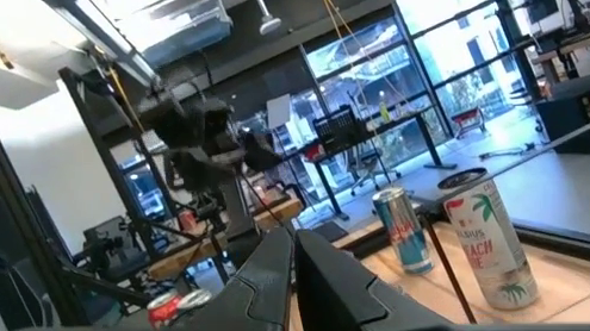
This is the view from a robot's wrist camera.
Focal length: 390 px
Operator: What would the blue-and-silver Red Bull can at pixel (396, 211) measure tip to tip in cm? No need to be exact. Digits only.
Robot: 14
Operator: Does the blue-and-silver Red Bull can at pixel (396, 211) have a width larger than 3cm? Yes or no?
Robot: yes
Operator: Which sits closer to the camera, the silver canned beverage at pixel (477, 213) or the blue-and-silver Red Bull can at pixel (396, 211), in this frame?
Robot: silver canned beverage
